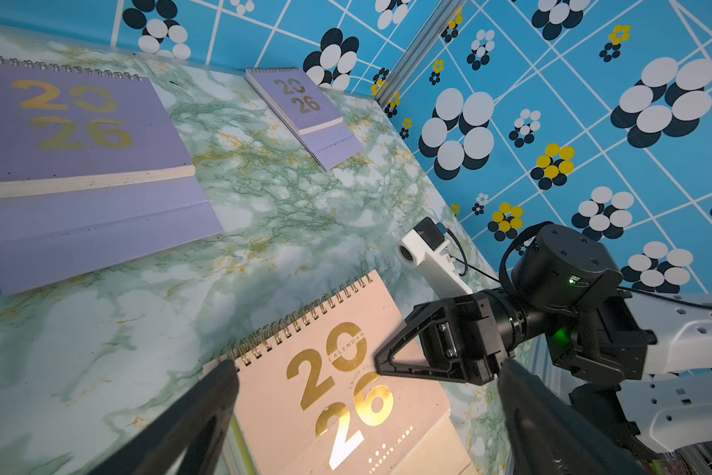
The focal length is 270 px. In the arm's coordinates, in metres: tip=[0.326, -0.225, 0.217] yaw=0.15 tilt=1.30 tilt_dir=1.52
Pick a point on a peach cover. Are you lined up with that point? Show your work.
Peach cover: pixel (319, 390)
Spot straight below the gripper: (236, 431)
Error right in the image ≈ 0.052 m
Error up in the image ≈ 0.027 m
Image right, in the arm's axes = (cos(yaw), sin(yaw)) = (cos(0.15), sin(0.15)) = (0.989, 0.149)
Image up, in the arm's axes = (-sin(yaw), cos(yaw)) = (-0.149, 0.989)
Move = error right × image right + error up × image up = 0.052 × (0.989, 0.149) + 0.027 × (-0.149, 0.989) = (0.047, 0.034) m
Goal = tip + move = (0.326, -0.225) + (0.047, 0.034) = (0.373, -0.191) m
Distance to move = √(0.047² + 0.034²) = 0.058 m
Lined up (within 0.02 m)? 0.058 ≥ 0.02, so no
